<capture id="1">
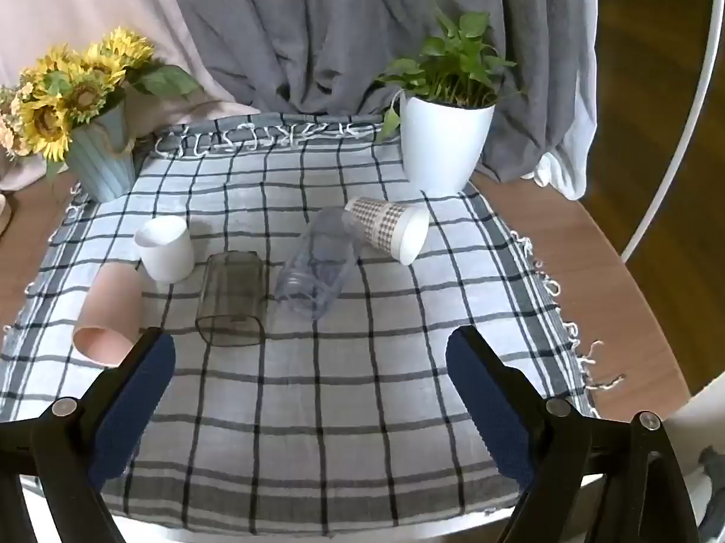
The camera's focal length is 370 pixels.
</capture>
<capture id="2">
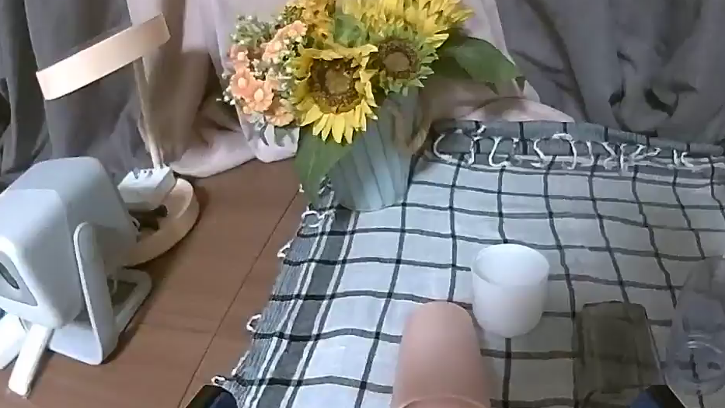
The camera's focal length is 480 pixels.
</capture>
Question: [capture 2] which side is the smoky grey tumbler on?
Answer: Right

